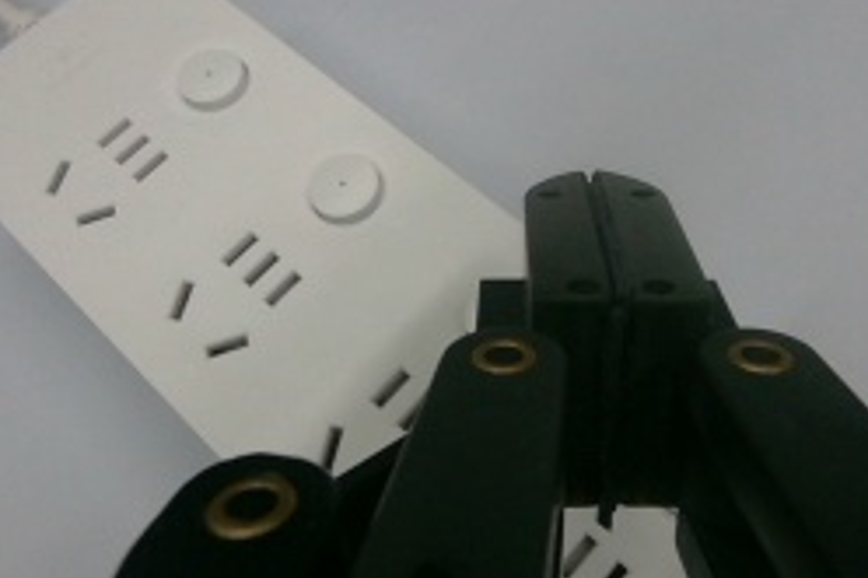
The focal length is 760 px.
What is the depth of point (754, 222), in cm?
17.7
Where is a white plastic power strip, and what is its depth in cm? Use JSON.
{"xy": [264, 243], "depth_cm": 14.8}
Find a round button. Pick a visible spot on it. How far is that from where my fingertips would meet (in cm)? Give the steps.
Where the fingertips would meet: at (569, 240), depth ≈ 10.8 cm
Round button: at (348, 183), depth ≈ 15.0 cm
Forward = object depth − fingertip depth = 15.0 − 10.8 = 4.2 cm
Right of the fingertips ≈ -4.2 cm
Down from the fingertips ≈ -1.3 cm
Distance = √(forward² + right² + down²) = √(4.2² + (-4.2)² + (-1.3)²) = 6.1 cm
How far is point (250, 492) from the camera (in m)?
0.063
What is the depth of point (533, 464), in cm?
6.3
